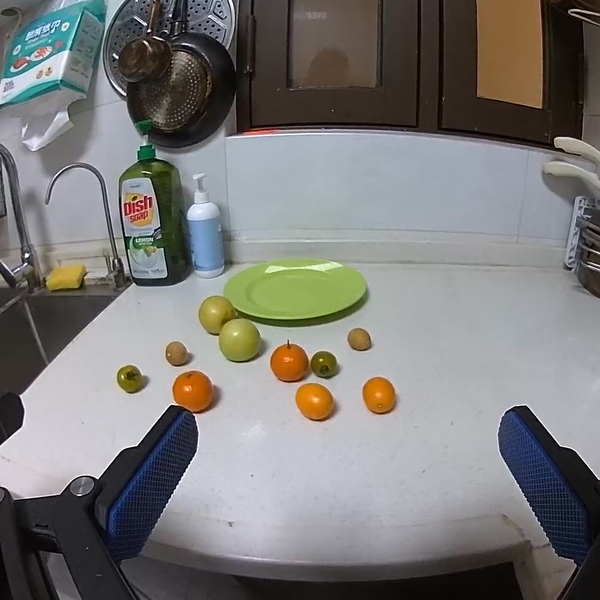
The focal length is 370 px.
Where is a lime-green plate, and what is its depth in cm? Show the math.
Pixel: (296, 294)
Edges: (223, 291), (367, 291)
Span in pixels = 367 - 223 = 144 px
Real span: about 22.0 cm
Depth = focal length * real span / span in pixels = 370 * 22.0 / 144 = 56.5 cm
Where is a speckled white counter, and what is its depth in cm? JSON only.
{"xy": [462, 395], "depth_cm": 36.2}
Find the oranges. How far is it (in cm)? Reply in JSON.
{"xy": [193, 389], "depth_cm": 31.9}
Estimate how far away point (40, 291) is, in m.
0.612
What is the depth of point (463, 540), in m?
0.212
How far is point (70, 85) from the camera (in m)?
0.450
